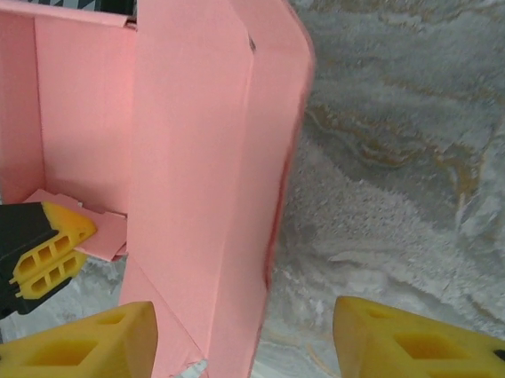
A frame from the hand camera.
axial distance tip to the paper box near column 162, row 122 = 10.1 cm
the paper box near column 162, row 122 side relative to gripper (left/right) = Left
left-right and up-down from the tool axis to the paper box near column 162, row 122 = 4.0 cm left, 2.6 cm up
